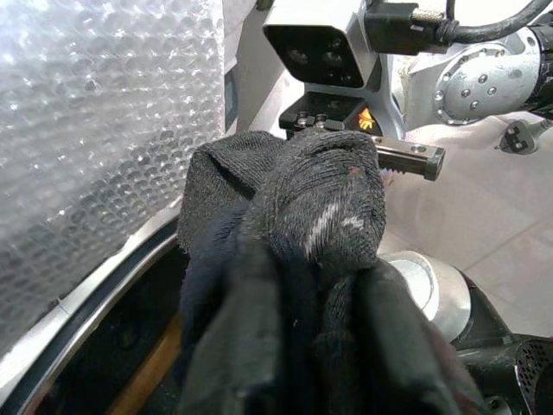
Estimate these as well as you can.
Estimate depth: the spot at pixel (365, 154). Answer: roughly 103 mm
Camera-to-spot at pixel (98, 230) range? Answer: roughly 190 mm
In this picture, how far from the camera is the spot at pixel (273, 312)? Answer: roughly 66 mm
